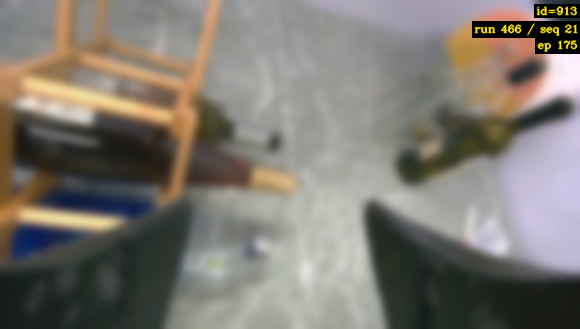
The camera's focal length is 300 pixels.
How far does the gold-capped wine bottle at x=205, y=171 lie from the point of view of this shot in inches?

12.0 inches, roughly.

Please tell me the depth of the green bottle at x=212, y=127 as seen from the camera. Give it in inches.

It's about 14.9 inches away.

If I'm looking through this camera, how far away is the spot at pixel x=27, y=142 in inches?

Close to 9.2 inches.

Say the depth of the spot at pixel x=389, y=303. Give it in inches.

4.5 inches, roughly.

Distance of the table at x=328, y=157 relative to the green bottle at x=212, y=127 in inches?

Roughly 10.1 inches in a straight line.

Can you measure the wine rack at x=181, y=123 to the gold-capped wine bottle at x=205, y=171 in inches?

approx 3.6 inches

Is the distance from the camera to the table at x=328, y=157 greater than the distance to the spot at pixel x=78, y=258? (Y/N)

Y

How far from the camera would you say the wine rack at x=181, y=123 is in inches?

Estimated at 8.7 inches.

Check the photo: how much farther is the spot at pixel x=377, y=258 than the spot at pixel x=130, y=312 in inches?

1.6 inches behind.

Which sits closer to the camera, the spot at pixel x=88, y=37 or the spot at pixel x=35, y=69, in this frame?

The spot at pixel x=35, y=69 is in front.

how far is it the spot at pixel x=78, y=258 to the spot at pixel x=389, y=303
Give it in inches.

The distance is about 4.1 inches.

